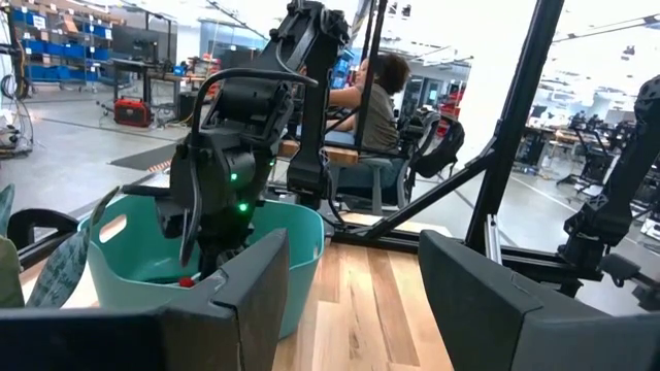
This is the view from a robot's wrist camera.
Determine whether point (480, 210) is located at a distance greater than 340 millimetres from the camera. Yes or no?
yes

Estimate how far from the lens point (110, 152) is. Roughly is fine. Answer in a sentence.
The estimated depth of point (110, 152) from the camera is 3633 millimetres.

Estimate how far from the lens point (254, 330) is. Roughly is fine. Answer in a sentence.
Point (254, 330) sits 72 millimetres from the camera.

